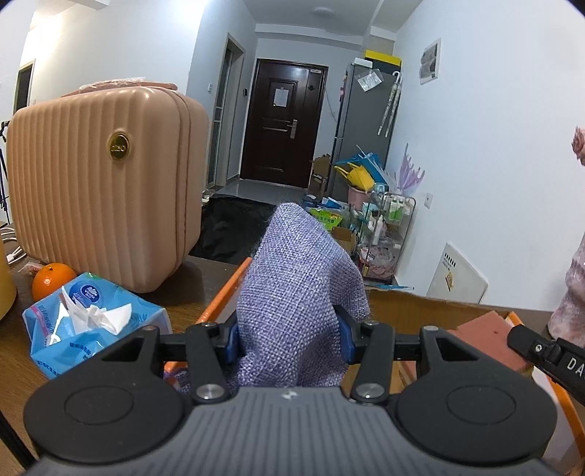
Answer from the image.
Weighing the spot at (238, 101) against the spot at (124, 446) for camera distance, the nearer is the spot at (124, 446).
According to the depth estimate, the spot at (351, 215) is 8 ft from the camera.
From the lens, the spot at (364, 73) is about 7 ft away.
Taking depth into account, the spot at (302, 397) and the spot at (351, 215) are 8 ft apart.
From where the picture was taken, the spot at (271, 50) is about 11 ft away.
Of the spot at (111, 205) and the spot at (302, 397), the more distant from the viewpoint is the spot at (111, 205).
